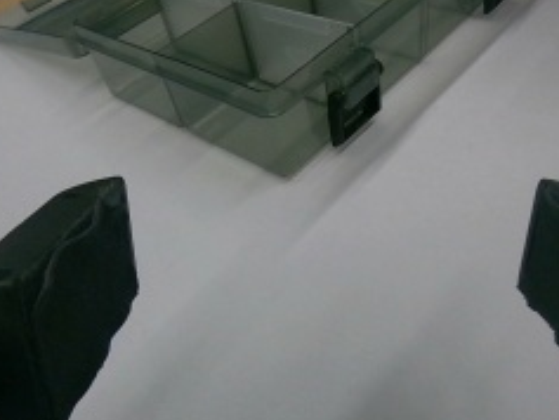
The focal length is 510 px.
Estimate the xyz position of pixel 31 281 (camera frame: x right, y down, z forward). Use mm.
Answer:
(-34, 10, 70)

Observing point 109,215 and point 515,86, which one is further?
point 515,86

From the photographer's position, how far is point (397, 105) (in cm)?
22.2

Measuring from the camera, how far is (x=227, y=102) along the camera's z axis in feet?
0.606

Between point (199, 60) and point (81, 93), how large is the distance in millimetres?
92

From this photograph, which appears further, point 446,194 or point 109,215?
point 446,194

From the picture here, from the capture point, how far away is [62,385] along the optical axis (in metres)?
0.075

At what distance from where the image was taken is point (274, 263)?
0.174 metres

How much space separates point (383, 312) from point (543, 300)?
0.219ft

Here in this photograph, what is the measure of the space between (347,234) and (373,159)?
0.130ft

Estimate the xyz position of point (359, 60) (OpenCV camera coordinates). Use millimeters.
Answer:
(30, -55, 189)

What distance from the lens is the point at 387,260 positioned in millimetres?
166

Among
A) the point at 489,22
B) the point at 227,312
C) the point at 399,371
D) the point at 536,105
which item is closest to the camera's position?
the point at 399,371

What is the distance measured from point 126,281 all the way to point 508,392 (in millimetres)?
100

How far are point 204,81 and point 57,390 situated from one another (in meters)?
0.136

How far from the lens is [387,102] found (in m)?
0.224

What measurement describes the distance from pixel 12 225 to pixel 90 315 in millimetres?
153

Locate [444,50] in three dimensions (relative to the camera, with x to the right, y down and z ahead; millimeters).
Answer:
(79, -76, 244)

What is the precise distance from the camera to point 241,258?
0.178 meters

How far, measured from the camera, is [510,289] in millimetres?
150

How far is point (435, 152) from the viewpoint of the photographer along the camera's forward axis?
0.647ft

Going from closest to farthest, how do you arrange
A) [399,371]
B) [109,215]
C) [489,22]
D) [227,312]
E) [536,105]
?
[109,215] < [399,371] < [227,312] < [536,105] < [489,22]

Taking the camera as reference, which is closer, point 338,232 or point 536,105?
point 338,232
